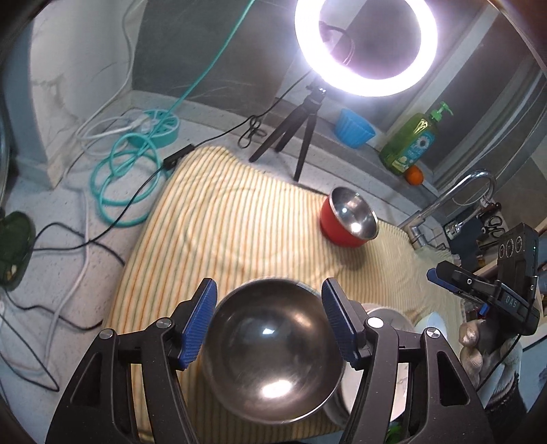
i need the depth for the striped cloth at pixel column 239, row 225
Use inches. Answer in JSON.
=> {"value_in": 11.7}
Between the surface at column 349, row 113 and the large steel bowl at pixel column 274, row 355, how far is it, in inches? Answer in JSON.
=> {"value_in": 23.5}
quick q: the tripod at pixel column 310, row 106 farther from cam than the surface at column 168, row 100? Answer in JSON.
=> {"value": false}
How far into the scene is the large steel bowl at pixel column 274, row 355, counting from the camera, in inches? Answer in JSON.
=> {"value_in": 7.2}
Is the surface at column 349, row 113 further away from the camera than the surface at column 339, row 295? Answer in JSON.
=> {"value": true}
